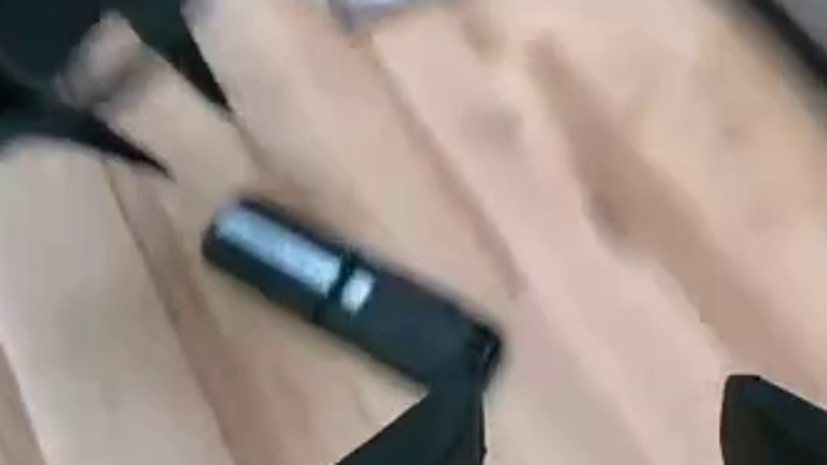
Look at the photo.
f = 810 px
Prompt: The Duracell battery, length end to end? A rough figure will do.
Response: 14 cm

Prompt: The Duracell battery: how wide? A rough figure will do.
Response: 4 cm

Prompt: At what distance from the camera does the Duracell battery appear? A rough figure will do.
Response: 36 cm

